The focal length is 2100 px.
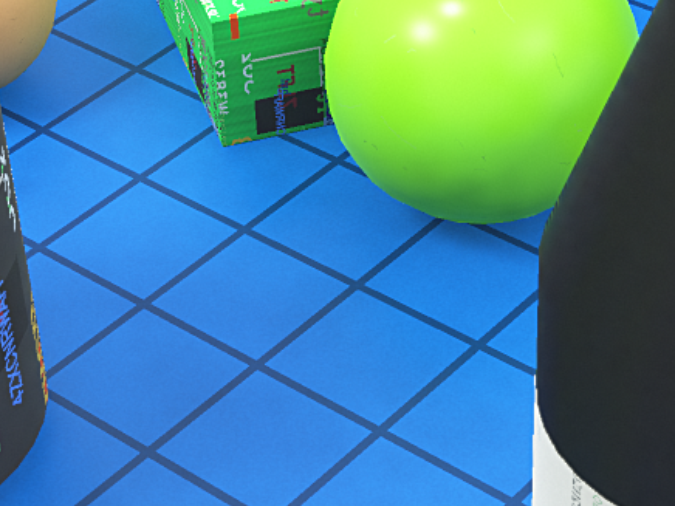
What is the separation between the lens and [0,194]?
41.1cm

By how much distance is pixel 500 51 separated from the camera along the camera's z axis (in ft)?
1.518

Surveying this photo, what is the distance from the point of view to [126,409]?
1.516 feet

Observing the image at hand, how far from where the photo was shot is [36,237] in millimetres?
512

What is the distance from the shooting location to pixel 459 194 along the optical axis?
1.572ft

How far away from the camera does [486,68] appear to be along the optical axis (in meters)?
0.462

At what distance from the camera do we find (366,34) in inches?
18.72

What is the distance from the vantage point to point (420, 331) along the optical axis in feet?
1.570

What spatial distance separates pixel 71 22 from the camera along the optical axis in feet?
1.932
